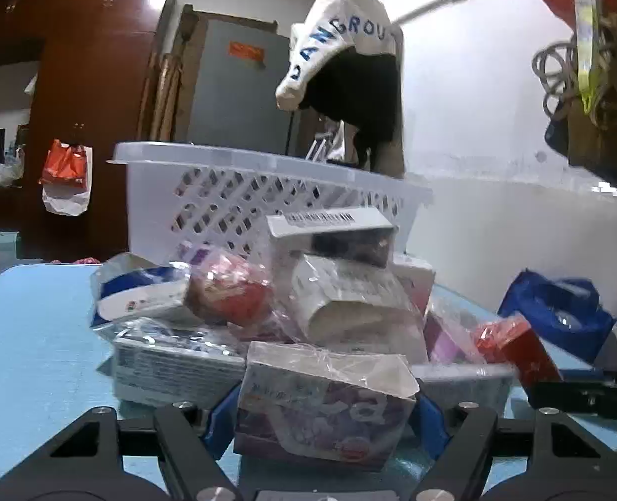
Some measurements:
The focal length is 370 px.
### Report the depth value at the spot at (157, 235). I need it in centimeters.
27.6

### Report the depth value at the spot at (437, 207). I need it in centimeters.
115.4

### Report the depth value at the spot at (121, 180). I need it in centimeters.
214.3

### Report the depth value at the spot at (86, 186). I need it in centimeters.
201.1

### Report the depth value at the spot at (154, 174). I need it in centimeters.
25.4

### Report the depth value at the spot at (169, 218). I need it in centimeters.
27.2

